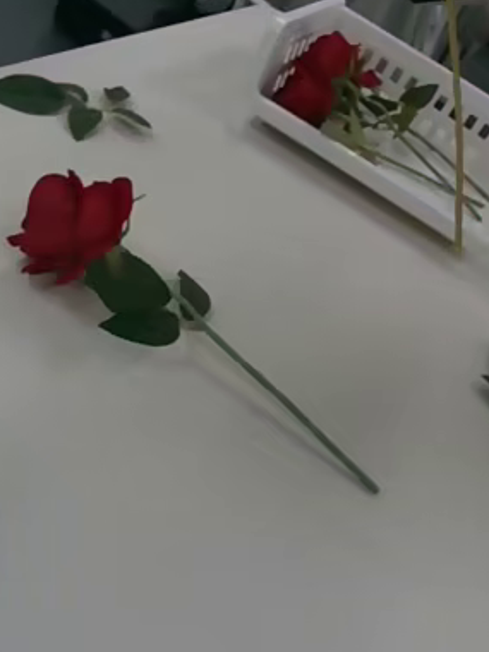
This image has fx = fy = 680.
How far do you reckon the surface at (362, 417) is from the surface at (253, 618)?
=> 18.9 centimeters
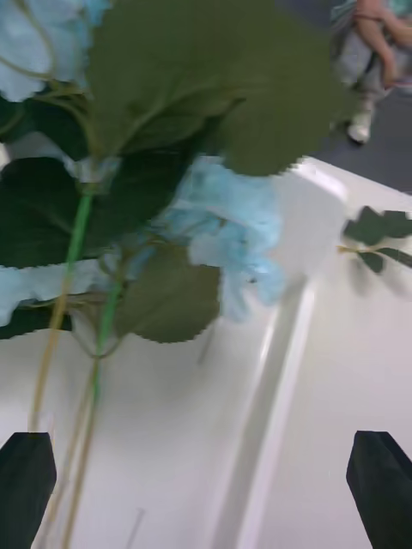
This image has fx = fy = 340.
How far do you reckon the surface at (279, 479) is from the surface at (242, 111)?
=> 26.5 centimeters
